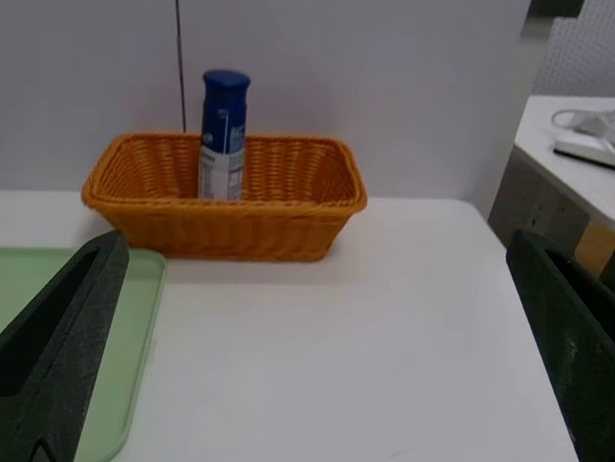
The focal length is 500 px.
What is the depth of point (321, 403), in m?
0.40
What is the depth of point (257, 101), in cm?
63.1
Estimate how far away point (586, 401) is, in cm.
8.5
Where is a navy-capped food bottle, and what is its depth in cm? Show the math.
Pixel: (226, 83)
Edge pixels: (202, 133), (244, 135)
Apparent size = sqrt((244 - 202)**2 + (135 - 133)**2) = 42 px
Real size ~ 4.4 cm
Depth = focal length * real size / apparent size = 500 * 4.4 / 42 = 52.4 cm
